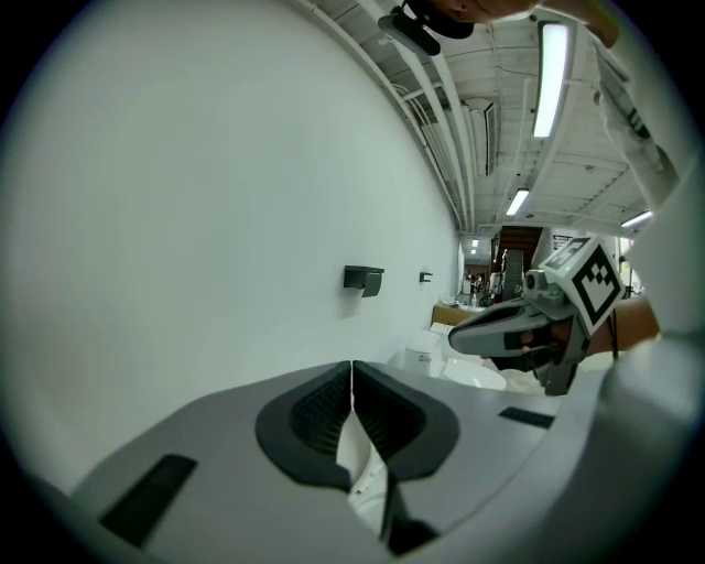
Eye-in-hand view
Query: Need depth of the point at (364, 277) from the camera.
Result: 0.678 metres
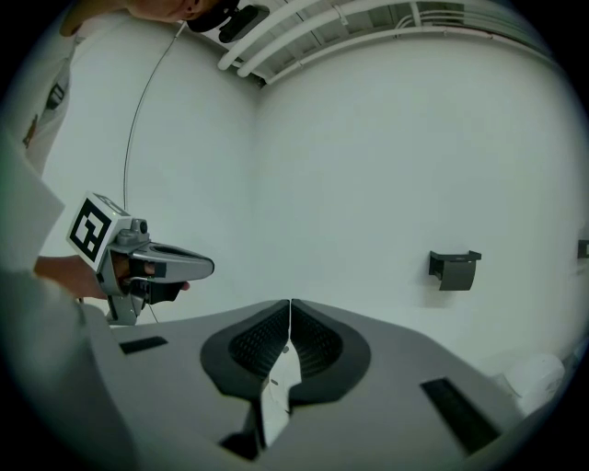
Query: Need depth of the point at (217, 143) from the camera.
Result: 0.779 metres
